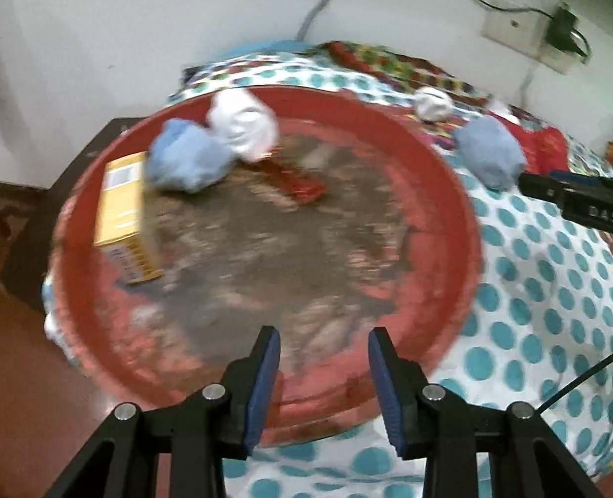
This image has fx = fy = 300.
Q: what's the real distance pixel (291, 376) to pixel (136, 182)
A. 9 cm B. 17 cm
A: B
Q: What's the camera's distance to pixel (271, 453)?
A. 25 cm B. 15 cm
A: B
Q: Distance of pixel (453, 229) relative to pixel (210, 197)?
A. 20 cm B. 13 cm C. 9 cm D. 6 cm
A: A
